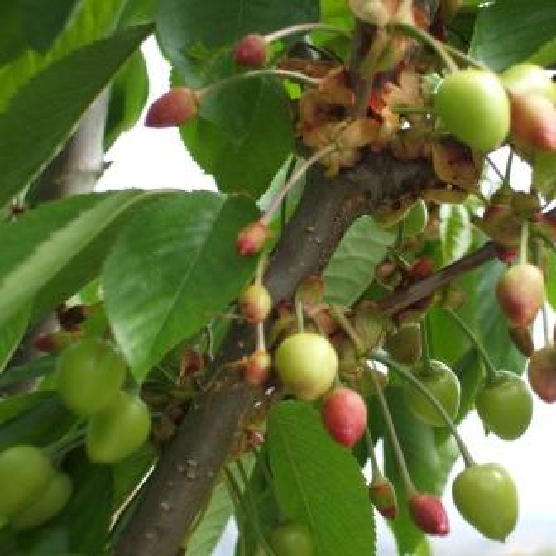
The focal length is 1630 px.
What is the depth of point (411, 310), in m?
0.34
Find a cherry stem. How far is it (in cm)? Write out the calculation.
Position in the image: (393, 434)
Opposite edges: (374, 354), (411, 497)
Apparent size = √((411 − 374)² + (497 − 354)²) = 148 px
Physical size ≈ 3.1 cm
Distance from the camera = focal length × physical size ÷ apparent size = 1630 × 3.1 ÷ 148 = 34.1 cm
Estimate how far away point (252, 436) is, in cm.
33.9
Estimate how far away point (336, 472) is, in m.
0.35
